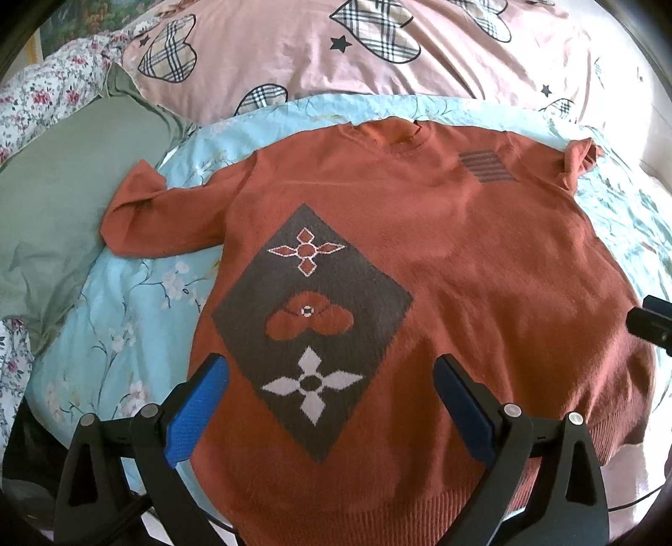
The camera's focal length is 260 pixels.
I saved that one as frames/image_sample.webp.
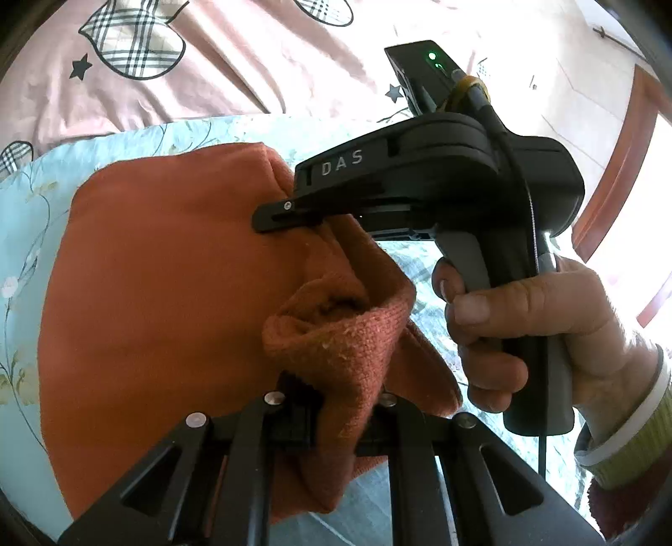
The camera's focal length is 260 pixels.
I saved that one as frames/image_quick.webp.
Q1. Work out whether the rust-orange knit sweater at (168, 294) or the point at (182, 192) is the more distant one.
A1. the point at (182, 192)

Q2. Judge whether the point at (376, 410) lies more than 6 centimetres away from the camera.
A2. yes

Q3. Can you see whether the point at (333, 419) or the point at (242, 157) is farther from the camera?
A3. the point at (242, 157)

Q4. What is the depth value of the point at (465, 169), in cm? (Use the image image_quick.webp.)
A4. 6.5 centimetres

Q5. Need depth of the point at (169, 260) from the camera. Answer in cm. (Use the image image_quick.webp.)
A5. 14.1 centimetres

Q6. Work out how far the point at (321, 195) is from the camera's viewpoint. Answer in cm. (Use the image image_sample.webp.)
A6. 29.8 centimetres

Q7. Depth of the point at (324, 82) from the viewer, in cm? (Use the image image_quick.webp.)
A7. 33.9 centimetres

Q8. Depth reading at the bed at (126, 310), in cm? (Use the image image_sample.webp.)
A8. 24.4 centimetres

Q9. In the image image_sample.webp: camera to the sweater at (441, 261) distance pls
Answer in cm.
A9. 23.6 centimetres

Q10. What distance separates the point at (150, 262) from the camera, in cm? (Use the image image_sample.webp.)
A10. 29.0 centimetres

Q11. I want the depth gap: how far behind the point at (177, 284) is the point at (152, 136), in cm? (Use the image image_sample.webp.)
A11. 14.9 centimetres

